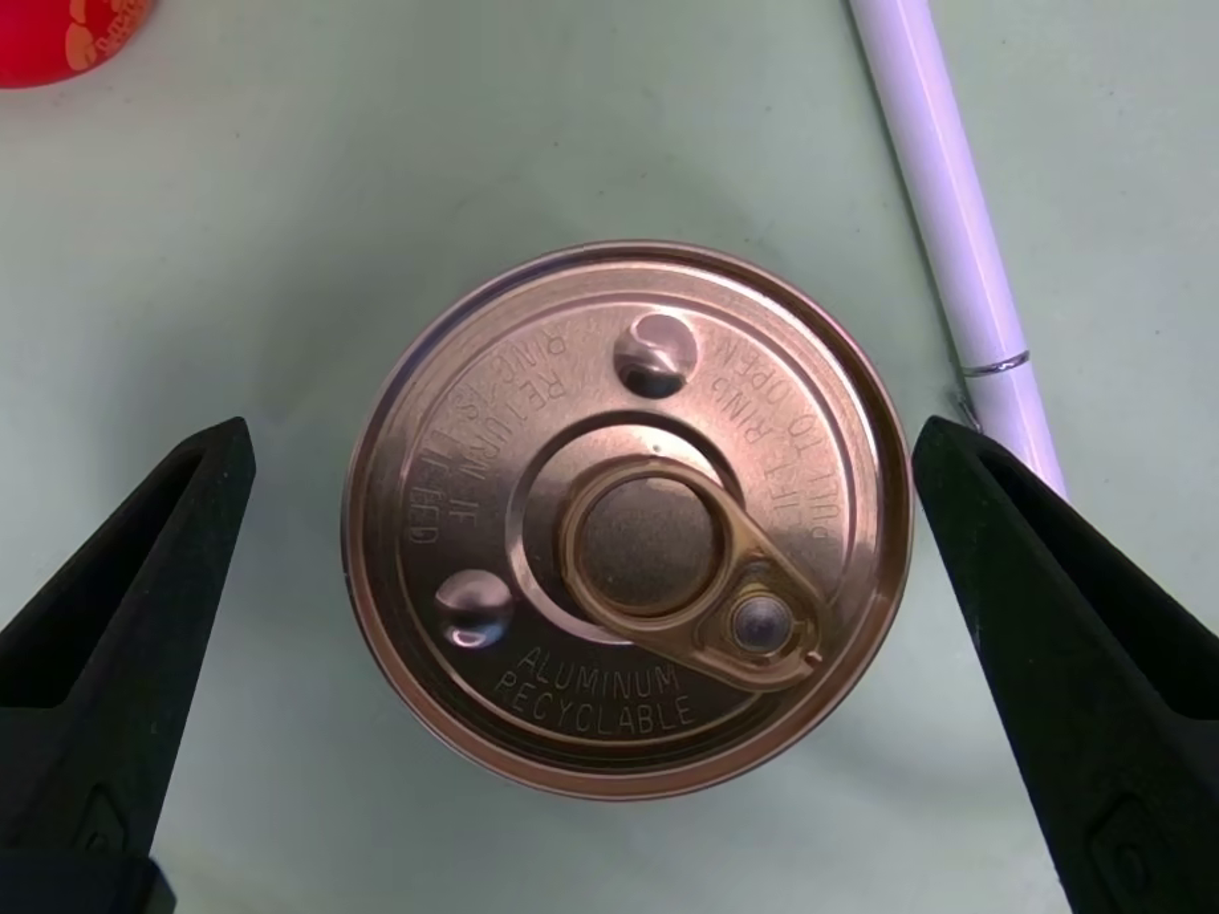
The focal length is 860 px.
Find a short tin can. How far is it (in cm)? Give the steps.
Location: (629, 519)
Opposite edges: (344, 521), (910, 521)
Size in the image = 910 - 344 = 566 px
Actual size ≈ 7.1 cm
Depth = focal length · actual size / size in the image = 860 · 7.1 / 566 = 10.8 cm
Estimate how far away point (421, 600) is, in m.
0.107
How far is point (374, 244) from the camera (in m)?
0.129
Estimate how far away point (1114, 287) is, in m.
0.135
